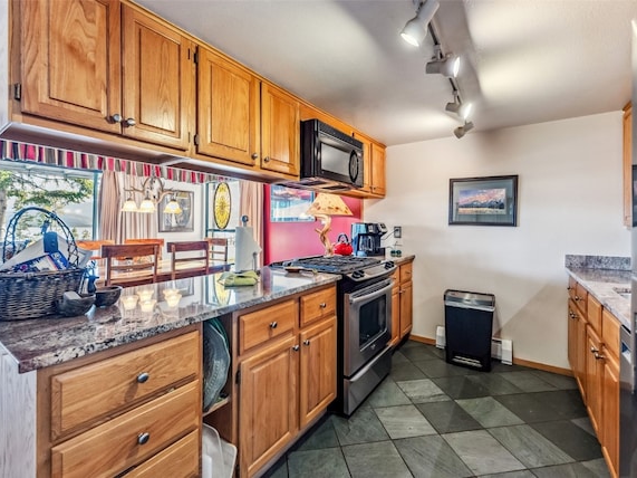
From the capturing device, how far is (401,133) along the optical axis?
325 centimetres

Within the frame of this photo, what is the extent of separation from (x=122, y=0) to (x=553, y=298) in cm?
371

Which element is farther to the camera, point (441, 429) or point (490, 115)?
point (490, 115)

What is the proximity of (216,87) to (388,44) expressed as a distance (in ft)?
3.10

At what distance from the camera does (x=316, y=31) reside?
5.12 ft

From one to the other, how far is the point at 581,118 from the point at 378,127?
172cm

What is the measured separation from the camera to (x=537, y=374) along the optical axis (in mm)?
2830

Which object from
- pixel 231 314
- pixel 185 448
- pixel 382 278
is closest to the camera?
pixel 185 448

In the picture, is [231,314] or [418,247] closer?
[231,314]

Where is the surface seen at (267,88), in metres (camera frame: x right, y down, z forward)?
(-0.33, -0.98, 2.07)

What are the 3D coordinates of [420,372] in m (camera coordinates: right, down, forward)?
(0.90, 1.18, 2.83)

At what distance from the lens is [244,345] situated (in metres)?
1.44

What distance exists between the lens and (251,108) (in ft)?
6.41

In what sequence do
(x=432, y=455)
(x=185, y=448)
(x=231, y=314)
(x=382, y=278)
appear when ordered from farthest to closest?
(x=382, y=278) > (x=432, y=455) > (x=231, y=314) > (x=185, y=448)

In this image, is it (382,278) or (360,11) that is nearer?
(360,11)

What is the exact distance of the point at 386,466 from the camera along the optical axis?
1726mm

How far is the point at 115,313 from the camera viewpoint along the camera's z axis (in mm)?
1179

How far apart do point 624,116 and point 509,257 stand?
4.62ft

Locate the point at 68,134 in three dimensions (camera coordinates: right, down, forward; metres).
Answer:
(-1.00, -0.42, 1.26)

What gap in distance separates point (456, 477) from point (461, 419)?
556 mm

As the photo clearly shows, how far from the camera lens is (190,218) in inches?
228

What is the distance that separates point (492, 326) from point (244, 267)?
2.37 meters

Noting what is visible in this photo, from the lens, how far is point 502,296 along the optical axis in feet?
10.3
